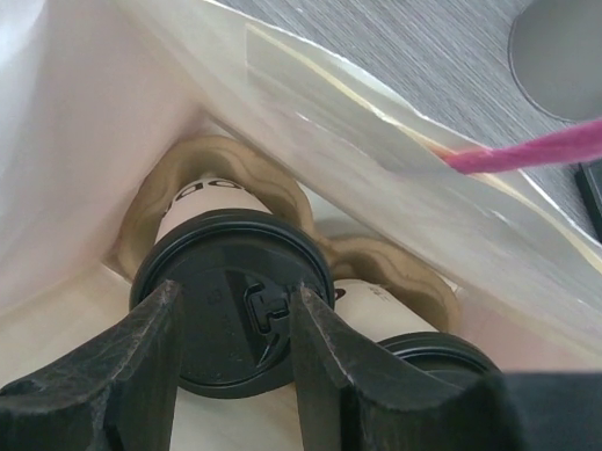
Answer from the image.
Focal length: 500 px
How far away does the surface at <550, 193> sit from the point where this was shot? ~15.8 in.
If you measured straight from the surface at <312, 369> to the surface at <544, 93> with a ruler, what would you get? ~14.2 in.
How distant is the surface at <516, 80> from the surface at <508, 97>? ~0.6 in.
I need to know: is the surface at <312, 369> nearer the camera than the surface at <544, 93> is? Yes.
